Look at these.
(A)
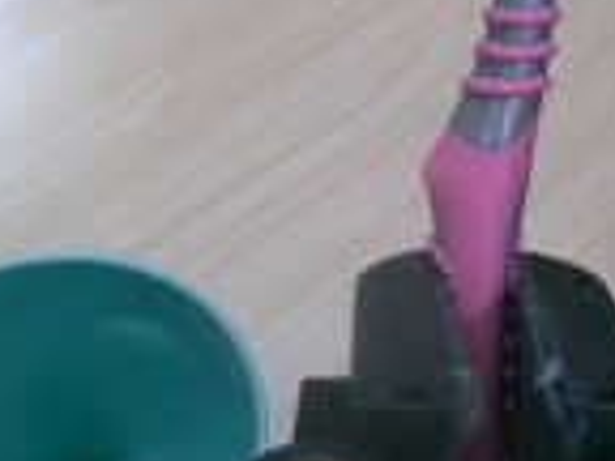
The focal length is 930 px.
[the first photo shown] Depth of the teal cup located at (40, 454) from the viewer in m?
0.255 meters
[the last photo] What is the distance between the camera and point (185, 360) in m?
0.225 meters
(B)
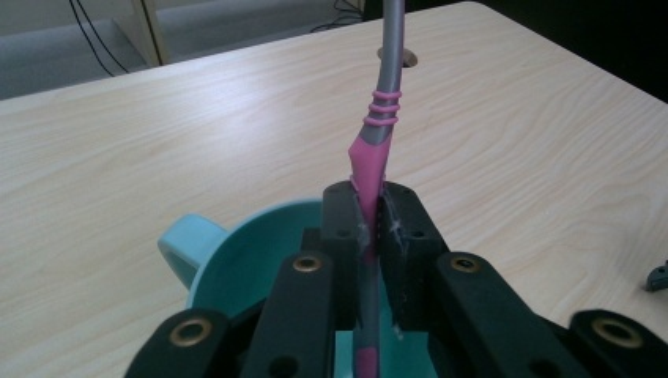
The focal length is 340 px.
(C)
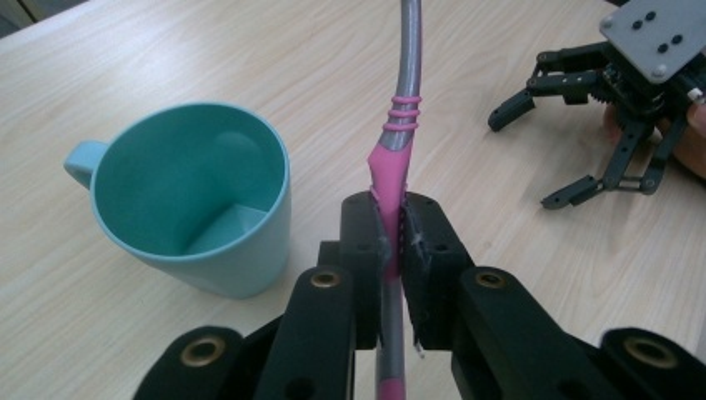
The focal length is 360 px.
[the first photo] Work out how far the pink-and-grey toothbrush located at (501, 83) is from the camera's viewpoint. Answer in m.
0.102 meters
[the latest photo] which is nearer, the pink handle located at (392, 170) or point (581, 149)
the pink handle located at (392, 170)
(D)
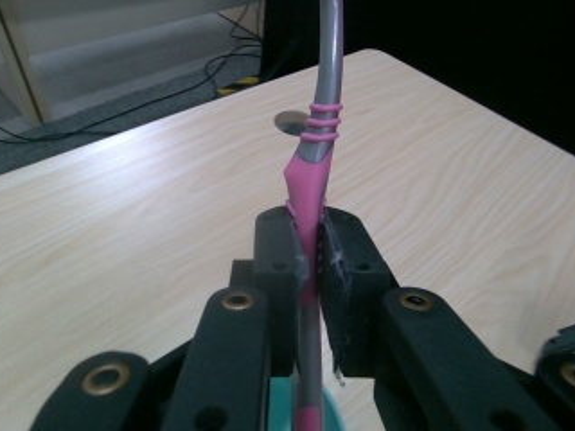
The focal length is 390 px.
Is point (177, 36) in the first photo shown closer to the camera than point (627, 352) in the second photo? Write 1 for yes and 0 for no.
0
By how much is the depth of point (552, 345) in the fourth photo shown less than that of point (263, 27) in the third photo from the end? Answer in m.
1.478 meters
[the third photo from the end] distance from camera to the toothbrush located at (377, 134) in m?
0.099 meters
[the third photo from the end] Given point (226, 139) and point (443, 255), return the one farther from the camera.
point (226, 139)
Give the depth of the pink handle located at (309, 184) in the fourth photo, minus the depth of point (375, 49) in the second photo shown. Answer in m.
-0.306 meters
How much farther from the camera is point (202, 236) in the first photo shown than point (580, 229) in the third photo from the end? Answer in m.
0.068 meters
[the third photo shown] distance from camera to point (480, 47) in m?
0.388 meters
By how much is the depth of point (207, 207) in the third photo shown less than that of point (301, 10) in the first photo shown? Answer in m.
0.171 meters
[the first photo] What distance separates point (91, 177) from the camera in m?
0.356 meters
